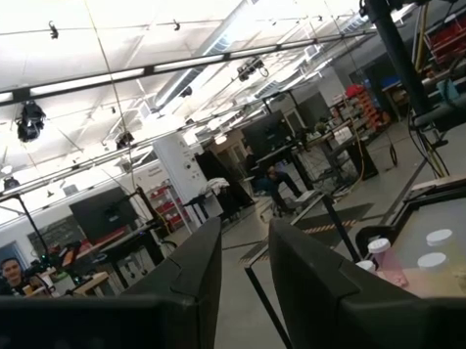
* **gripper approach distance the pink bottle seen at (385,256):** 26.2 centimetres
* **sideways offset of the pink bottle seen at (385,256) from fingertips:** Right by 21.3 centimetres
